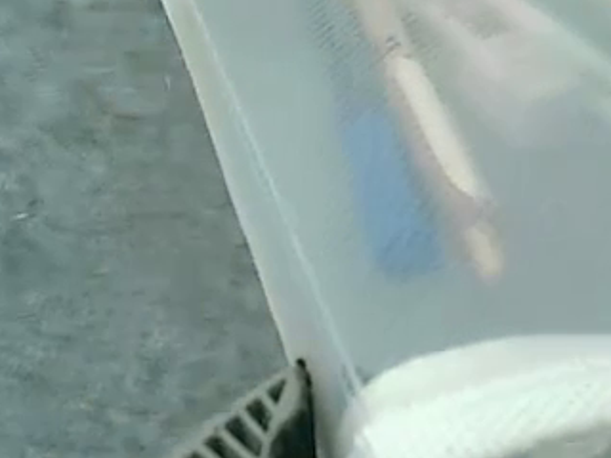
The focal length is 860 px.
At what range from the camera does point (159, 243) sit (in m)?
0.244

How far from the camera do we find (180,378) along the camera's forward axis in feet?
0.790

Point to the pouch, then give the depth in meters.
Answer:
(566, 157), 0.196 meters

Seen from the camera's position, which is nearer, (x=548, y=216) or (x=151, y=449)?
(x=548, y=216)

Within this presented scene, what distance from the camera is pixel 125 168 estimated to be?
0.247 meters

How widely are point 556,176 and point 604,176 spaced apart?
0.012m

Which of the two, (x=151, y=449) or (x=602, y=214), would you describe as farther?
(x=151, y=449)

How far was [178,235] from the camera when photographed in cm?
24.5

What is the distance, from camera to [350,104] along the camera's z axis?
0.640 feet

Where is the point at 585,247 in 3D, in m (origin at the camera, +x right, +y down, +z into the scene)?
(0.061, 0.004, 0.182)

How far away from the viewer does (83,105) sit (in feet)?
0.817

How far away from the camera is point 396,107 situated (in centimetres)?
19.6

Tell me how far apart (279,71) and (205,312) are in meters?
0.077

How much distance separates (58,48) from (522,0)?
0.414 feet

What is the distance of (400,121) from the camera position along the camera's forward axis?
0.638 feet

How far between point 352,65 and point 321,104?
14 mm

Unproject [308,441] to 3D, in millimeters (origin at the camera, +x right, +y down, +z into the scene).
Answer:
(0, 27, 107)

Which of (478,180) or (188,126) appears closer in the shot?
(478,180)
